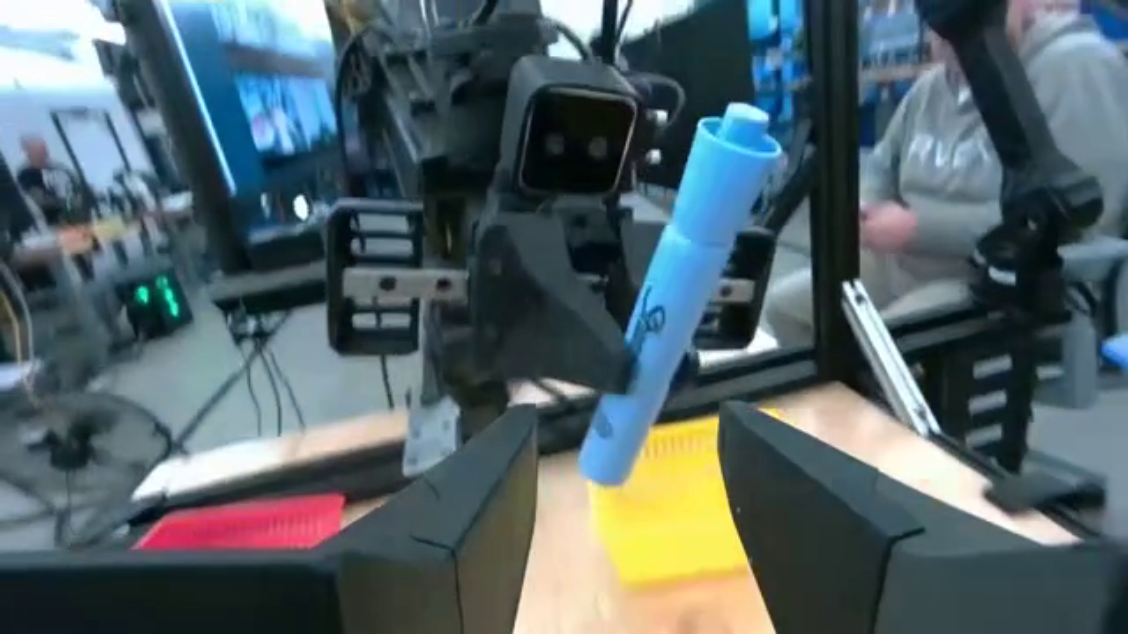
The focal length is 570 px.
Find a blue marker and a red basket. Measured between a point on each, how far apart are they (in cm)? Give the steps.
Blue marker: pixel (734, 155), depth: about 11.8 cm
Red basket: pixel (272, 525), depth: about 44.8 cm
Offset across the image: about 33.3 cm
Depth offset = 44.8 - 11.8 = 33.0 cm
Straight-line distance = sqrt(offset across the image^2 + depth offset^2) = sqrt(33.3^2 + 33.0^2) = 46.9 cm
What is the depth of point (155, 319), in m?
3.921
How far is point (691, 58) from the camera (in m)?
3.768
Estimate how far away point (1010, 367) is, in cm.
60.7
